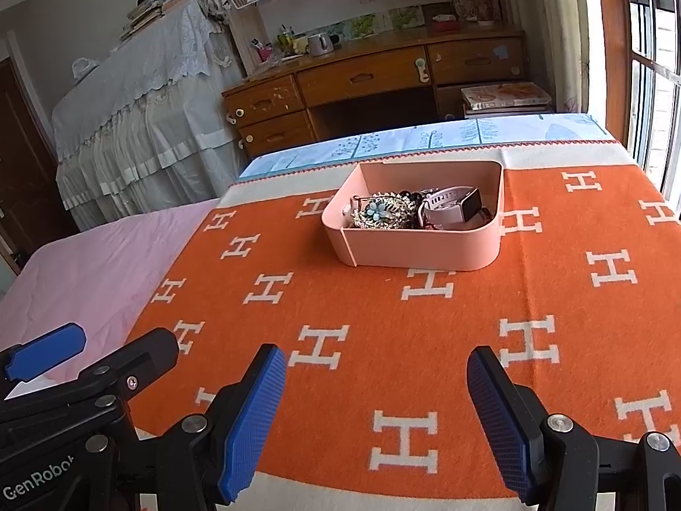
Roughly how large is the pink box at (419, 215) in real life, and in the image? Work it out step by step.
True size ≈ 18.9 cm
Edge pixels: (321, 215), (500, 215)
Size in pixels = 500 − 321 = 179 px
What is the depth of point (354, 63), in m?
1.137
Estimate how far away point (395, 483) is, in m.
0.204
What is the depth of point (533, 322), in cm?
26.6
